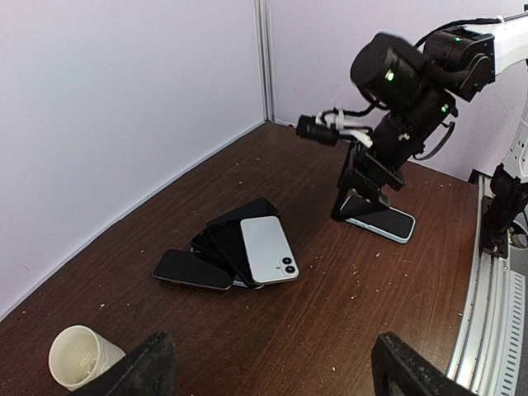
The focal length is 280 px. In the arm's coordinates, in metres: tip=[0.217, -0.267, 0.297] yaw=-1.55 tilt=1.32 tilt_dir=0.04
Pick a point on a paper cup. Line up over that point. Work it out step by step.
Paper cup: pixel (81, 355)
Where the gripper would land: below the picture
Error right in the picture ≈ -0.300 m
Error up in the picture ≈ 0.057 m
Picture right, in the arm's axes = (cos(yaw), sin(yaw)) = (cos(-1.55), sin(-1.55)) = (0.021, -1.000)
Picture up, in the arm's axes = (-sin(yaw), cos(yaw)) = (1.000, 0.021)
Move = error right × picture right + error up × picture up = -0.300 × (0.021, -1.000) + 0.057 × (1.000, 0.021) = (0.051, 0.301) m
Target = tip + move = (0.217, -0.267) + (0.051, 0.301) = (0.268, 0.034) m
Distance to move = √(0.051² + 0.301²) = 0.305 m
Already lined up (within 0.02 m)? 0.305 ≥ 0.02, so no
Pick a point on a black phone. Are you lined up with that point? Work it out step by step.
Black phone: pixel (180, 267)
Where the gripper would land: below the picture
Error right in the picture ≈ -0.181 m
Error up in the picture ≈ 0.247 m
Picture right, in the arm's axes = (cos(yaw), sin(yaw)) = (cos(-1.55), sin(-1.55)) = (0.021, -1.000)
Picture up, in the arm's axes = (-sin(yaw), cos(yaw)) = (1.000, 0.021)
Move = error right × picture right + error up × picture up = -0.181 × (0.021, -1.000) + 0.247 × (1.000, 0.021) = (0.243, 0.186) m
Target = tip + move = (0.217, -0.267) + (0.243, 0.186) = (0.460, -0.081) m
Distance to move = √(0.243² + 0.186²) = 0.306 m
Lined up (within 0.02 m)? 0.306 ≥ 0.02, so no
